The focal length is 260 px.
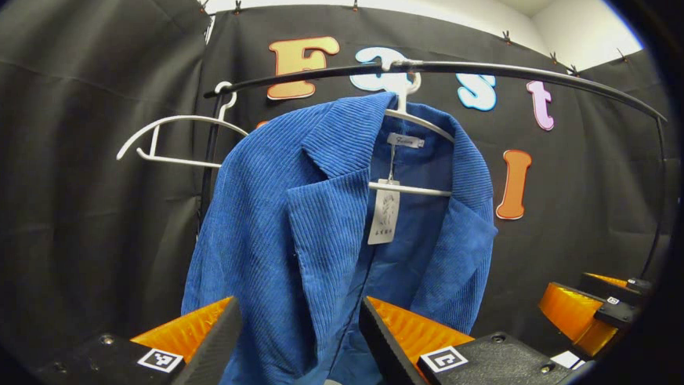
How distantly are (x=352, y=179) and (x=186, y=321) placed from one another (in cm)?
17.8

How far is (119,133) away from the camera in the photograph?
19.06 inches

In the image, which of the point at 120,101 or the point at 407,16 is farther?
the point at 407,16

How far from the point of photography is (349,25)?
0.821 meters

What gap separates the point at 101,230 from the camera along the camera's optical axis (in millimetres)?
453

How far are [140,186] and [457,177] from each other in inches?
33.12

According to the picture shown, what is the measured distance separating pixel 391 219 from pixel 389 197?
0.034 meters

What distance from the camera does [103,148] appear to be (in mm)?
438

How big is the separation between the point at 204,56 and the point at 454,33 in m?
1.127

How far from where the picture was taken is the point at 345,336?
385 millimetres

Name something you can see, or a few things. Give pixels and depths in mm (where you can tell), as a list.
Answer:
- blue corduroy jacket (289, 241): 227 mm
- empty white hanger (171, 139)
- black rail (508, 73)

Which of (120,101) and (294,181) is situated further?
(120,101)

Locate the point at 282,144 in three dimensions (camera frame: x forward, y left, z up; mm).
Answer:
(228, 56, 51)

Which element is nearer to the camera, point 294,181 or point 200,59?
point 294,181

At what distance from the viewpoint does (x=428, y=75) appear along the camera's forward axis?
80.3 cm

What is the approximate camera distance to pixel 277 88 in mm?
805

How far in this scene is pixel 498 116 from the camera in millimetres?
795

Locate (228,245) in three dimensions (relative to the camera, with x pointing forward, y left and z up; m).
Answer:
(0.218, 0.107, -0.059)
